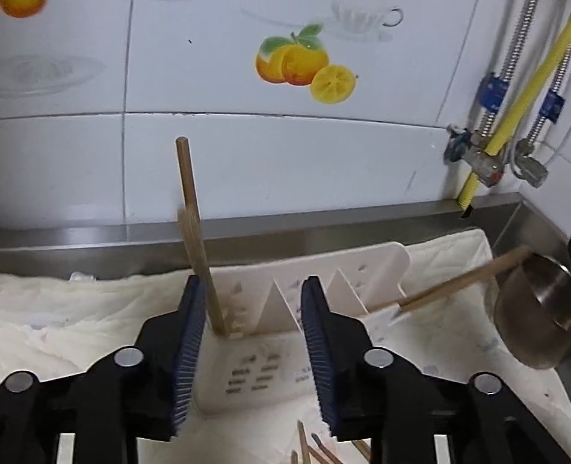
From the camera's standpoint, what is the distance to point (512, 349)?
442 mm

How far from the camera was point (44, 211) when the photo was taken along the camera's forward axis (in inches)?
10.82

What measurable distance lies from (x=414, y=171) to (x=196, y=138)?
0.274 m

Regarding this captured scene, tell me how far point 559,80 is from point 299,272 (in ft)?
1.457

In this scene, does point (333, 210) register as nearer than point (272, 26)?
No

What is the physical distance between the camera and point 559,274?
501 mm

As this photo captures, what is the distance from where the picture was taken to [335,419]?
70 mm

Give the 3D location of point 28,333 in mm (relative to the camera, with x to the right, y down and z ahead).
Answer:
(-243, 106, 286)

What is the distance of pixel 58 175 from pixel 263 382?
239 mm

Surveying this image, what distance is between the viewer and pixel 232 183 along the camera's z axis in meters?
0.339

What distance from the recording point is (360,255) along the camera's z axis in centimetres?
32.8

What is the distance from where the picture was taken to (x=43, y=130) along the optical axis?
0.231m

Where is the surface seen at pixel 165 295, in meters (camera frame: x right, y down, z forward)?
(-0.109, 0.060, 0.327)

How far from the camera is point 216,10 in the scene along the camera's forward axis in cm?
22.7

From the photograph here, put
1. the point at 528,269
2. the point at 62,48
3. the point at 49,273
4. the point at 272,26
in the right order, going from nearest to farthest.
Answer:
the point at 62,48 < the point at 272,26 < the point at 49,273 < the point at 528,269

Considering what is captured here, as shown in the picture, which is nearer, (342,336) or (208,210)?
(342,336)

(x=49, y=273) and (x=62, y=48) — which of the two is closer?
(x=62, y=48)

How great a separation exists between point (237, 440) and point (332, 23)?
37.1 centimetres

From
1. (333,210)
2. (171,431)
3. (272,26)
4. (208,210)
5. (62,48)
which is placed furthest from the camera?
(333,210)

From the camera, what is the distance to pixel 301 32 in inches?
10.38

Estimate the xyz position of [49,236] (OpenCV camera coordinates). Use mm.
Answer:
(-206, 9, 279)

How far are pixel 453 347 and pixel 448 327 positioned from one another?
3.6cm

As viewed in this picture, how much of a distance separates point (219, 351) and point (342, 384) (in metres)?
0.170
